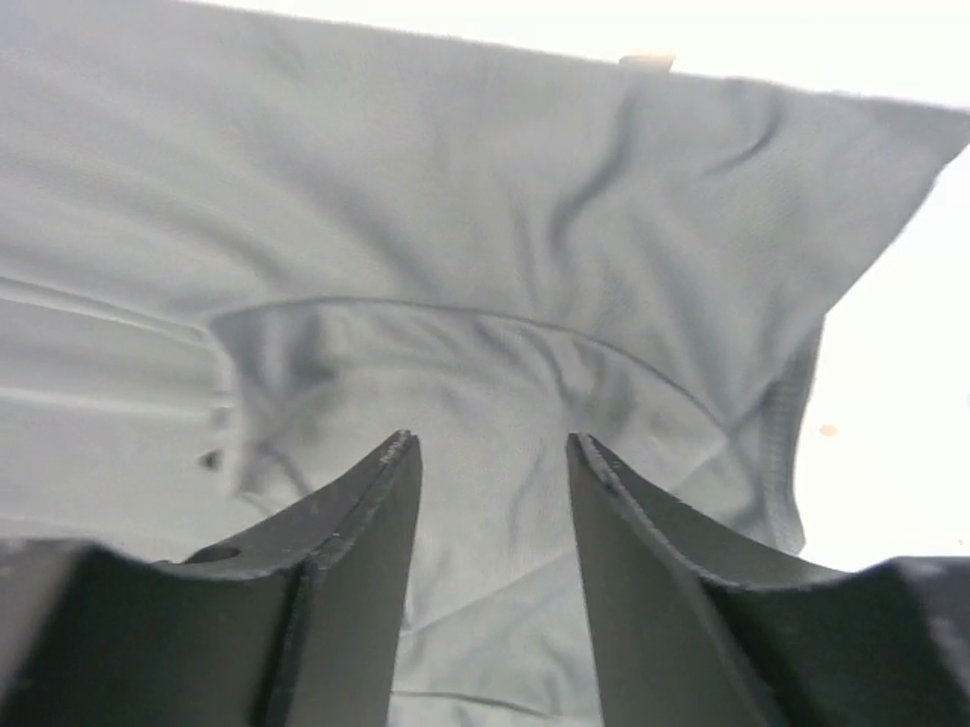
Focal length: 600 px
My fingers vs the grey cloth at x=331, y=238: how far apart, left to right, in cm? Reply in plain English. Measured sideways from the fingers, the position of the grey cloth at x=331, y=238 is 5.8 cm left.
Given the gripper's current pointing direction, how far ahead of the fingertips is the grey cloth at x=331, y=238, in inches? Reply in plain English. The remaining forward travel before the fingers are even with the grey cloth at x=331, y=238 is 3.5 in.
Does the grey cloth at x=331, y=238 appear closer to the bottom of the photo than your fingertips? No.
